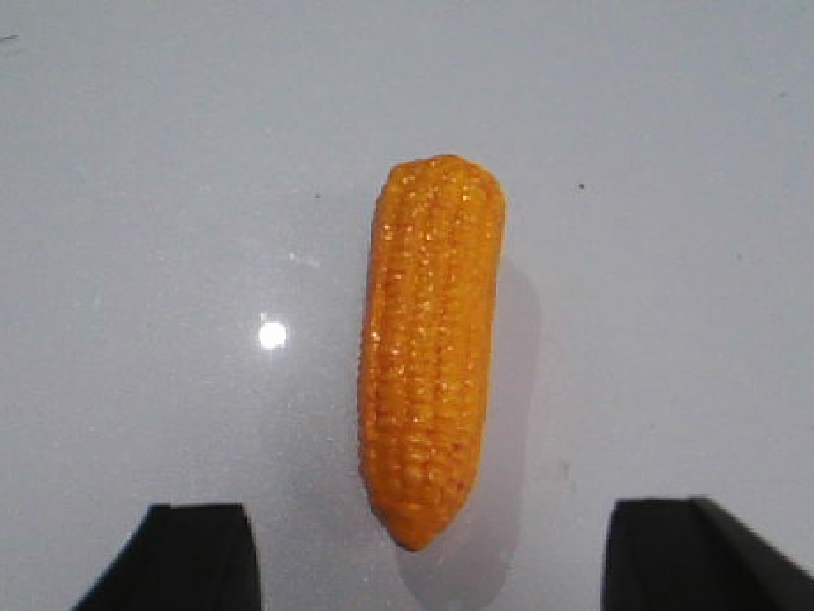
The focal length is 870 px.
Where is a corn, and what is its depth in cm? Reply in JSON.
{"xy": [440, 207], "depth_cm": 28.9}
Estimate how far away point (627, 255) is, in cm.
32.7
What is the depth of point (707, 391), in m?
0.30
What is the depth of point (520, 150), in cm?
35.7
